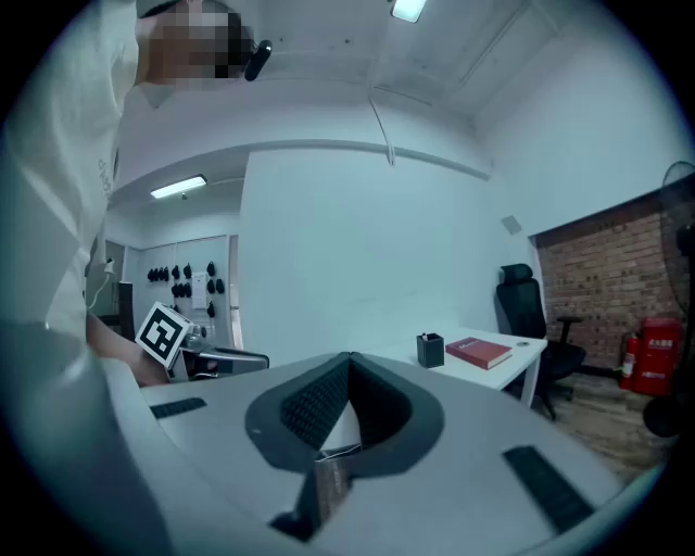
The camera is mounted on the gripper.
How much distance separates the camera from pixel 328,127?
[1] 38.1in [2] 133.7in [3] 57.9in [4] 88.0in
[1]
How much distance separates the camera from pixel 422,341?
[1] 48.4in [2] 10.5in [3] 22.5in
[3]
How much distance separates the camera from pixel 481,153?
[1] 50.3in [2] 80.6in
[1]
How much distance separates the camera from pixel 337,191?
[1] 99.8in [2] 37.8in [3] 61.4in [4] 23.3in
[2]
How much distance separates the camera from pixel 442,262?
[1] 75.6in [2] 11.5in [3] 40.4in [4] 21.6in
[3]
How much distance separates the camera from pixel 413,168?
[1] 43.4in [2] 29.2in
[1]
